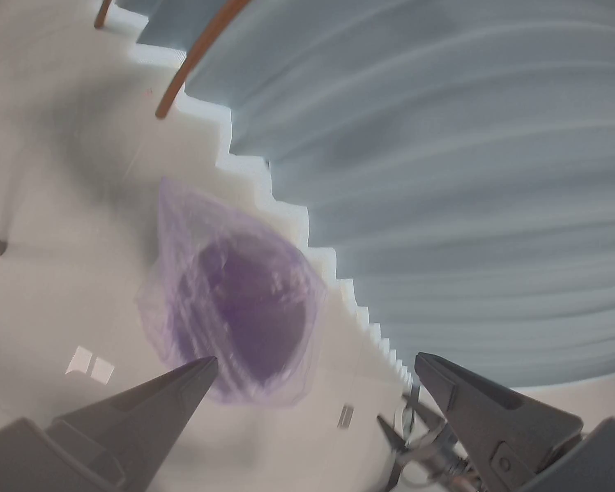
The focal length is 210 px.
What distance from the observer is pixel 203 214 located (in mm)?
228

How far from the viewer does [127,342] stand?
297 millimetres

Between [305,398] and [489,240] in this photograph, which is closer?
[489,240]

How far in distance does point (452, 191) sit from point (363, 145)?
9.81 inches

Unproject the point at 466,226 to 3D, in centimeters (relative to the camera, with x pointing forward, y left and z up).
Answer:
(43.1, -37.6, 4.8)

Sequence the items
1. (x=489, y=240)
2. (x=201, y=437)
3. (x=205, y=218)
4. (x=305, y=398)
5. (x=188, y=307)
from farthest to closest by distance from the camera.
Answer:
1. (x=305, y=398)
2. (x=489, y=240)
3. (x=201, y=437)
4. (x=205, y=218)
5. (x=188, y=307)

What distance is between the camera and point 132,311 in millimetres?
318

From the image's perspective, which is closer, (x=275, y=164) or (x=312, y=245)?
(x=275, y=164)

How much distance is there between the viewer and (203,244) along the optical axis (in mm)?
220

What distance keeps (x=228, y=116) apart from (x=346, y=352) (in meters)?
0.983

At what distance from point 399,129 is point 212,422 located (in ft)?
2.521

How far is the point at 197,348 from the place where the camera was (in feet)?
0.627

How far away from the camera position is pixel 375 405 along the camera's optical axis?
1.052 metres

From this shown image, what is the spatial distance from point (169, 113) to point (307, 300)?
1.743 feet

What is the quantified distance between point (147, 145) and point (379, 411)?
165.8 centimetres

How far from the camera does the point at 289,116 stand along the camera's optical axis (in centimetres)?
40.1

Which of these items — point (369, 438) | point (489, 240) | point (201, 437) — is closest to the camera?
point (201, 437)

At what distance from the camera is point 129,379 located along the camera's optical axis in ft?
0.919

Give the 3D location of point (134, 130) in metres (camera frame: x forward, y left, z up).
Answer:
(0.346, 0.368, 0.249)

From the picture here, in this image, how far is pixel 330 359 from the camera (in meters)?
0.772

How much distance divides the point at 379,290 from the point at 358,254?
0.675 ft

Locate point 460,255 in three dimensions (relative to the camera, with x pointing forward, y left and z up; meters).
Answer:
(0.568, -0.472, -0.025)

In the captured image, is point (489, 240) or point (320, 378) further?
point (320, 378)
